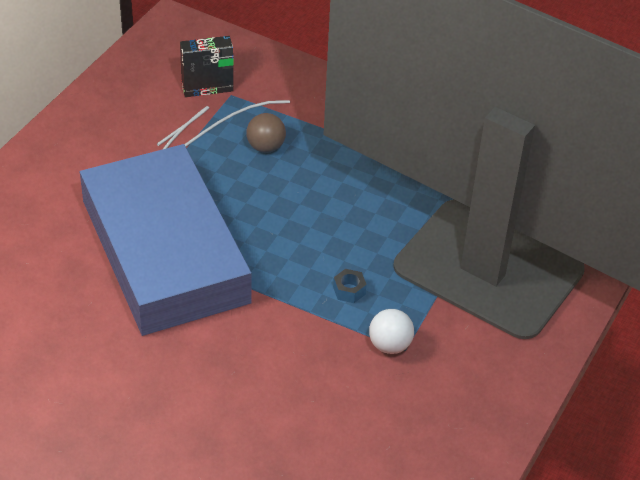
Taking depth into account, the ball near (266, 133) and the box near (207, 66) are sixteen centimetres apart.
Taking depth into account, pixel (386, 20) and pixel (511, 291) are forty centimetres apart.
Taking depth into account, pixel (222, 6) and pixel (553, 215) are two hundred nineteen centimetres apart.
Taking depth into account, pixel (189, 50) and pixel (20, 23) are twenty-eight centimetres apart.
From the look of it, the ball near (266, 133) is two hundred one centimetres from the camera.
The box near (207, 66) appears at a camera distance of two hundred nine centimetres.
The z-distance from the camera to pixel (20, 23) is two hundred fourteen centimetres.
